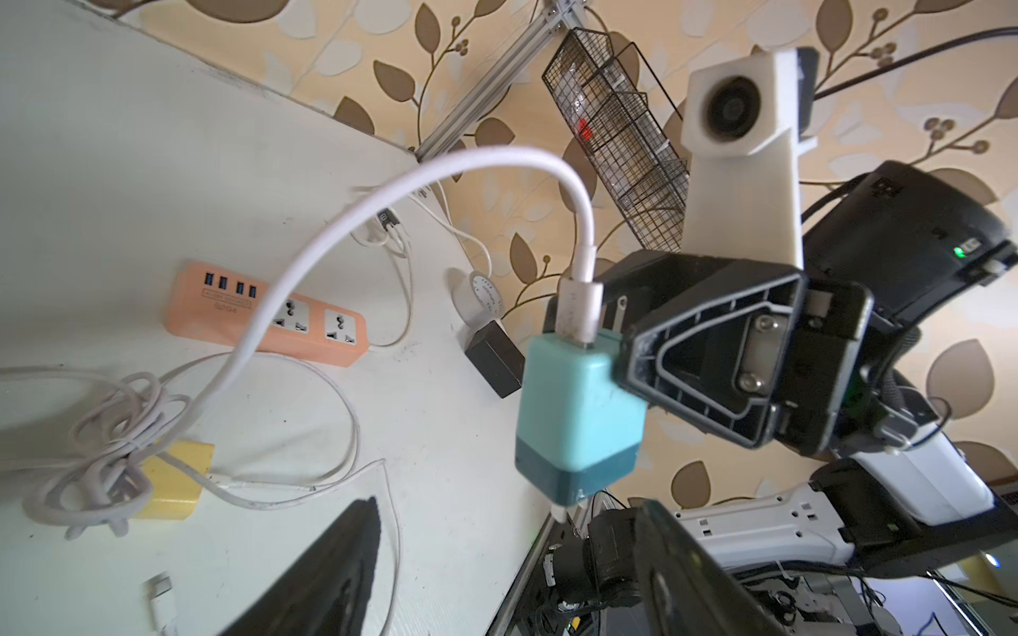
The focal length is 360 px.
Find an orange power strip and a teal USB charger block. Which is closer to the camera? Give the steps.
Orange power strip: at (316, 332), depth ≈ 34.1 cm
Teal USB charger block: at (581, 418), depth ≈ 11.5 cm
Compare the depths: 11.5 < 34.1
Answer: teal USB charger block
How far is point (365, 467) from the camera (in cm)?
34.6
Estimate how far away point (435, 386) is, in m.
0.48
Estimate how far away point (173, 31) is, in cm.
41.8
